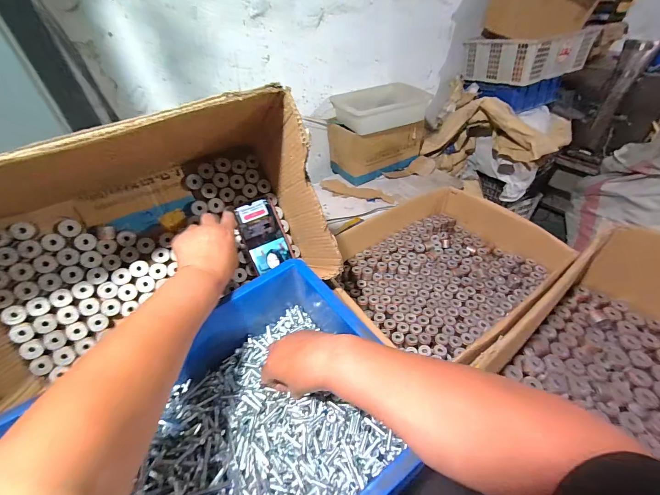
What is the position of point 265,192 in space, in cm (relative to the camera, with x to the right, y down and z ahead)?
(-12.7, -10.9, 60.6)

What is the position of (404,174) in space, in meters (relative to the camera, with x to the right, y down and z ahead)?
(0.334, -0.328, 1.368)

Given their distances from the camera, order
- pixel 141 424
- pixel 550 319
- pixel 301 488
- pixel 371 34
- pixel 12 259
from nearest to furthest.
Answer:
1. pixel 141 424
2. pixel 301 488
3. pixel 12 259
4. pixel 550 319
5. pixel 371 34

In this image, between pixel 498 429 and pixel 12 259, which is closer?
pixel 498 429

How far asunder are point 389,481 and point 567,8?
175.5 centimetres

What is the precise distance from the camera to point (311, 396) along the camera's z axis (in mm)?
408

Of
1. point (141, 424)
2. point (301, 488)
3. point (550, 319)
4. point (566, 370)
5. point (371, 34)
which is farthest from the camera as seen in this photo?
point (371, 34)

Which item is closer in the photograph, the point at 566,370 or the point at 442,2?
the point at 566,370

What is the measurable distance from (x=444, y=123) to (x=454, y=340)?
1.27 meters

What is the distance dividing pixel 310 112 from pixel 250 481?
45.93 inches

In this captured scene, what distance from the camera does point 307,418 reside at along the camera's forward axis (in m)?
0.39

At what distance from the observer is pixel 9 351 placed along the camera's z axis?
440mm

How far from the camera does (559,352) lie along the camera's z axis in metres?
0.65

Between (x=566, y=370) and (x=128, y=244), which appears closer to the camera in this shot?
(x=128, y=244)

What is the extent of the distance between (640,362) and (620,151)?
66.73 inches

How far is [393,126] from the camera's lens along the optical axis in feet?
3.89

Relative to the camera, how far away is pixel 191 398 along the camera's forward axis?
0.43 metres

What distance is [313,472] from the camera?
0.36 meters

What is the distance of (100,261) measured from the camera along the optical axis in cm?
50.1

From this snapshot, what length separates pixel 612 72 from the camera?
1673 mm

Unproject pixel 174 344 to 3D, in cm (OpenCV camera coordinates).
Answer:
(-14.5, 9.1, 28.5)

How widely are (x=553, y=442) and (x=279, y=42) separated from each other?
3.923 ft

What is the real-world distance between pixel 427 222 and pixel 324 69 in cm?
76.3
